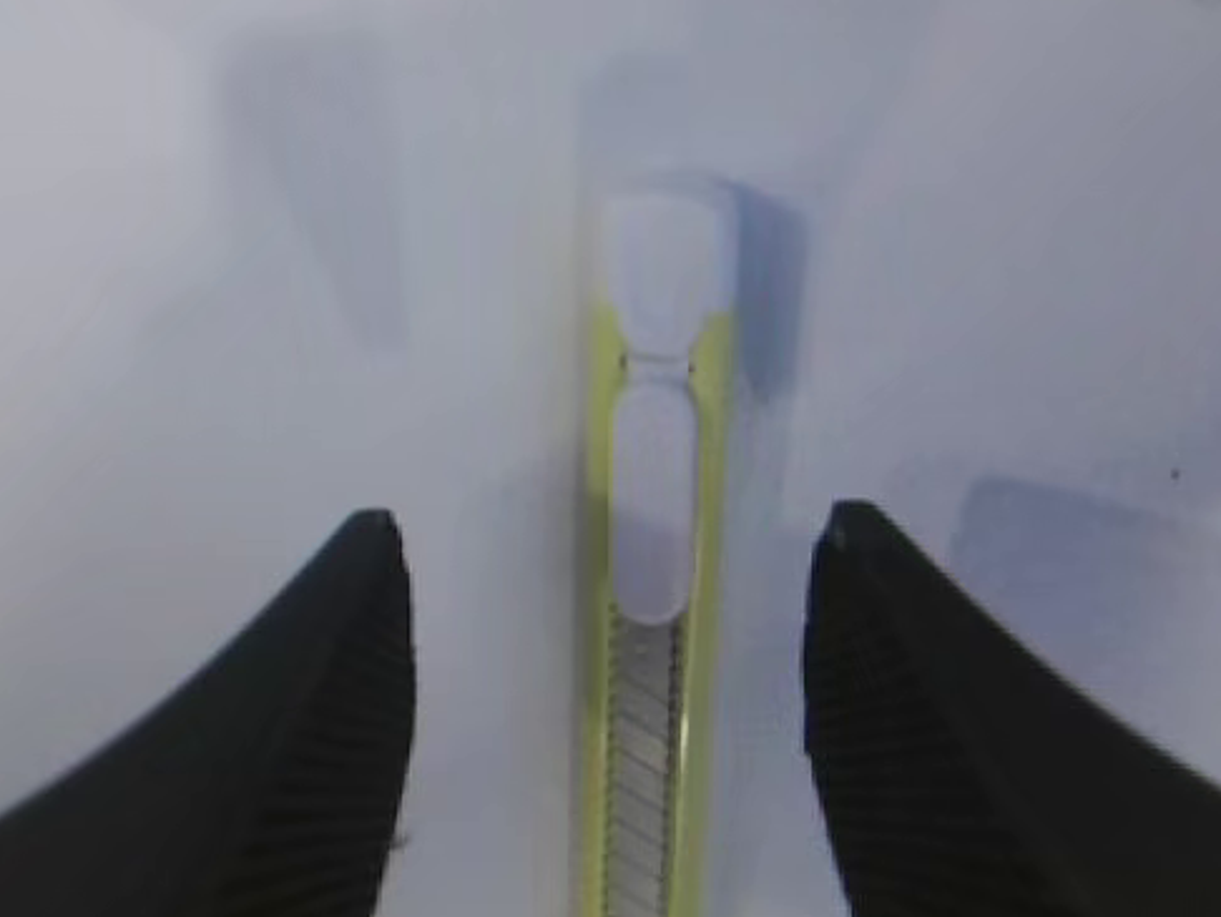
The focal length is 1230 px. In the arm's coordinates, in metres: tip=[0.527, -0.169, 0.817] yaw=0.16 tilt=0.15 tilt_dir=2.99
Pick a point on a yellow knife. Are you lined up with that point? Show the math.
Yellow knife: at (651, 561)
Spot straight below the gripper: (612, 489)
Error right in the picture ≈ 0.004 m
Error up in the picture ≈ -0.008 m
Picture right, in the arm's axes = (cos(yaw), sin(yaw)) = (cos(0.16), sin(0.16)) = (0.987, 0.159)
Picture up, in the arm's axes = (-sin(yaw), cos(yaw)) = (-0.159, 0.987)
Move = error right × picture right + error up × picture up = 0.004 × (0.987, 0.159) + (-0.008) × (-0.159, 0.987) = (0.005, -0.007) m
Goal = tip + move = (0.527, -0.169) + (0.005, -0.007) = (0.532, -0.176) m
Distance to move = √(0.005² + (-0.007)²) = 0.009 m
Lined up (within 0.02 m)? 0.009 < 0.02, so yes
